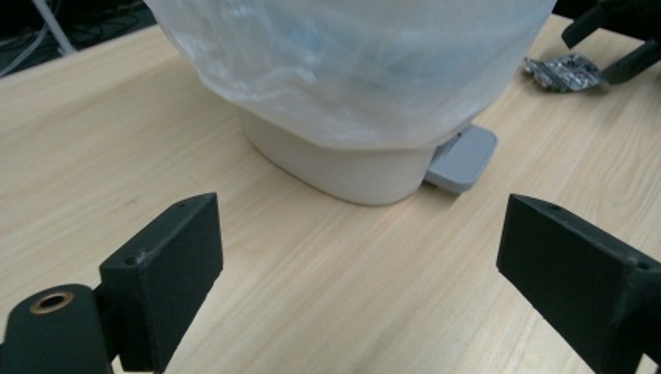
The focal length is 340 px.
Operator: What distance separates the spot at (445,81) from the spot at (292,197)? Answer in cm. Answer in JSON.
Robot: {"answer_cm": 14.0}
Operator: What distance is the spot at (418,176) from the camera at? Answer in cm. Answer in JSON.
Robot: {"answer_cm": 23.9}
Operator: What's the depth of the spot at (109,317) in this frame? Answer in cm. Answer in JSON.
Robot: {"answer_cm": 6.2}
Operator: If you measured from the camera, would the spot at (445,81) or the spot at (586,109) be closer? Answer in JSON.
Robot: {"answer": "spot at (445,81)"}
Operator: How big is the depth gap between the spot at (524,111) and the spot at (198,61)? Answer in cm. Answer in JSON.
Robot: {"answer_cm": 16.3}
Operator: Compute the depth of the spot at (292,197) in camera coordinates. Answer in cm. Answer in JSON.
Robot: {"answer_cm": 25.8}
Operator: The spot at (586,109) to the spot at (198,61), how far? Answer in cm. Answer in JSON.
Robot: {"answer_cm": 36.5}
